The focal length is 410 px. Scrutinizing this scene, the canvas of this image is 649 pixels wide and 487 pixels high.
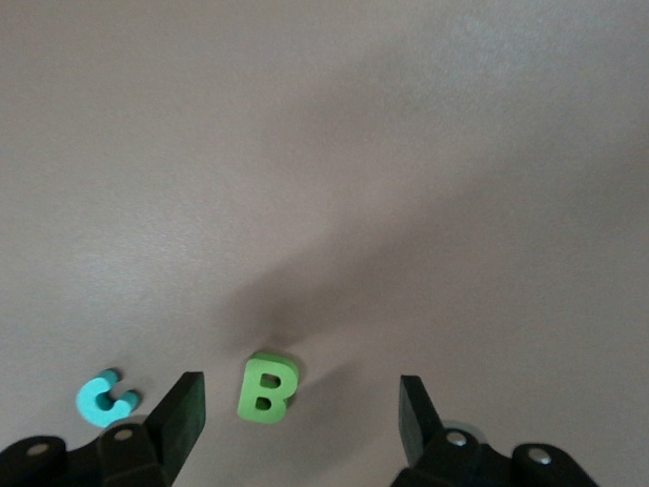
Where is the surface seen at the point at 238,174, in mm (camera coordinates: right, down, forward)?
(-39, -31, 183)

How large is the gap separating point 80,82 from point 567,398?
10.68 inches

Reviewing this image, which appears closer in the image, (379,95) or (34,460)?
(34,460)

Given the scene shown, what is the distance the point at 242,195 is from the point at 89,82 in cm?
8.1

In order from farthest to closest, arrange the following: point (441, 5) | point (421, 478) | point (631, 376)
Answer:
point (631, 376), point (441, 5), point (421, 478)

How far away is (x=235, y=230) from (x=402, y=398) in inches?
3.96

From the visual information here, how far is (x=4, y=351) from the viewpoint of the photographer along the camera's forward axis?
194 millimetres

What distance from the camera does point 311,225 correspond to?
186 mm

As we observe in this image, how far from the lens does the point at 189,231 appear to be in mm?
186

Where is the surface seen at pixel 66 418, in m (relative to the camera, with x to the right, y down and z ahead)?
(-0.127, 0.086, 0.199)

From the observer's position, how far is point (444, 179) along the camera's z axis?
0.603 ft

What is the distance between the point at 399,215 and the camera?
18.6 cm

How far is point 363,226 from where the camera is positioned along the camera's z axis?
18.6cm

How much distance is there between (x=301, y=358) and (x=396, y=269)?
62mm

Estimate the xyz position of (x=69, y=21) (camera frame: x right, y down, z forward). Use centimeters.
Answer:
(-10.8, -9.4, 17.3)

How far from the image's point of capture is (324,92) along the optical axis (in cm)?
17.8

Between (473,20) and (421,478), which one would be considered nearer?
(421,478)

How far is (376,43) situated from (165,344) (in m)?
0.17

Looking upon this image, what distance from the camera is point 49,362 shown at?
195mm

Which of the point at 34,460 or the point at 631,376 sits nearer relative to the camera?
the point at 34,460

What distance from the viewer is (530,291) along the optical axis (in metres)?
0.19

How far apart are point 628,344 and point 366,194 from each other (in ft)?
0.49

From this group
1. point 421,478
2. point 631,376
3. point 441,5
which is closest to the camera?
point 421,478
